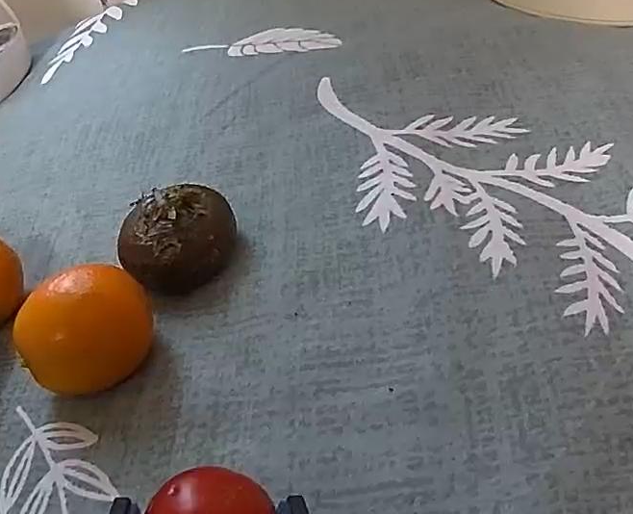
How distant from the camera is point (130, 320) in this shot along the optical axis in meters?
0.158

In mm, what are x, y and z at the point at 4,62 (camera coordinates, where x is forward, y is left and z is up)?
(423, 245, 172)

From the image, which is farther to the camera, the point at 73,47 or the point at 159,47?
the point at 73,47

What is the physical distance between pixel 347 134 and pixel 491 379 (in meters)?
0.127

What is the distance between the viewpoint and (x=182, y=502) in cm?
10.3

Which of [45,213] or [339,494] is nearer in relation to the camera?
[339,494]

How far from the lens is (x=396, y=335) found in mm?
157

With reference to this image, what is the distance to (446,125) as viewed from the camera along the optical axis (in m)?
0.228

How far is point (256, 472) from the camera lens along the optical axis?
0.442 ft

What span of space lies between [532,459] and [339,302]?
72 mm

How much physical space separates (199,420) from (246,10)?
0.326 metres

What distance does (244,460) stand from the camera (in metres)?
0.138

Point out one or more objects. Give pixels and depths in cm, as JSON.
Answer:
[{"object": "round tabletop", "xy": [455, 346], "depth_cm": 15.1}]

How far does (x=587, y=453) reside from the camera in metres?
0.120

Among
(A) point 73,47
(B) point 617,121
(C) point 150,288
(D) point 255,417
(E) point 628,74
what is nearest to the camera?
(D) point 255,417

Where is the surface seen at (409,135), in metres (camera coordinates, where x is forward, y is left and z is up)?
(0.227, -0.037, 0.048)

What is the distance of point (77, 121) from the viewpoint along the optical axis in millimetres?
317

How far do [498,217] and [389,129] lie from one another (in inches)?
2.64
